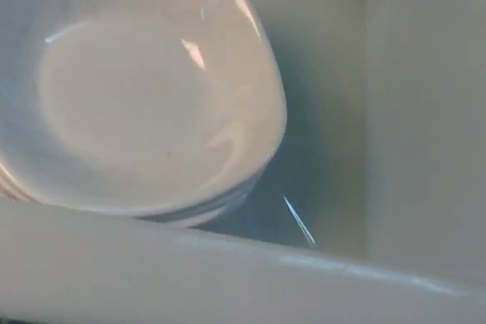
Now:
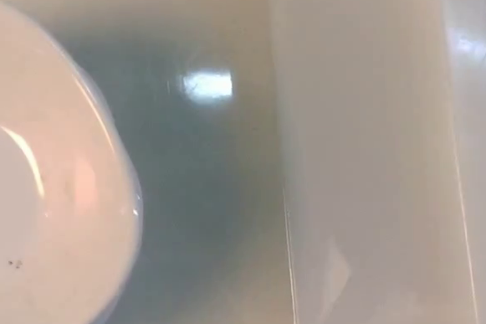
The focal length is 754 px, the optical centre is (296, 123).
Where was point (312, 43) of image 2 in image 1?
[411, 51]
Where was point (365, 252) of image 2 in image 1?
[453, 193]
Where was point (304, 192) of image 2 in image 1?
[384, 178]
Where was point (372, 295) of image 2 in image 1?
[457, 227]
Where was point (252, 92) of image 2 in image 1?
[343, 101]
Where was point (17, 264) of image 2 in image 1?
[170, 151]
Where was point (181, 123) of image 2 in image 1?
[286, 110]
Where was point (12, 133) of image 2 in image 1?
[186, 51]
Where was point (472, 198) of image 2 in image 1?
out of view
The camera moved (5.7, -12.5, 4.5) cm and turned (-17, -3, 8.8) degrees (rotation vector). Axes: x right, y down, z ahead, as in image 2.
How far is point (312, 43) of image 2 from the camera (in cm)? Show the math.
Match in image 1: (411, 51)
Lens distortion: small
Without the rotation = (411, 51) rotated by (17, 3, -8.8) degrees = (431, -212)
Shift in y = -212 - 43 = -255 px
Pixels from centre = -212 - 123 = -335 px
Depth = (focal length · move down - pixels from centre · move ahead) / shift = (754 · (-12.5) - (-335) · 4.5) / (-255) = (-9425 - (-1507.5)) / (-255) = -7917.5 / (-255) = 31.0 cm
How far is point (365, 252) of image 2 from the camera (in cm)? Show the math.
Match in image 1: (453, 193)
Lens distortion: small
Without the rotation = (453, 193) rotated by (17, 3, -8.8) degrees = (490, -62)
Shift in y = -62 - 252 = -314 px
Pixels from centre = -62 - 123 = -185 px
Depth = (focal length · move down - pixels from centre · move ahead) / shift = (754 · (-12.5) - (-185) · 4.5) / (-314) = (-9425 - (-832.5)) / (-314) = -8592.5 / (-314) = 27.4 cm
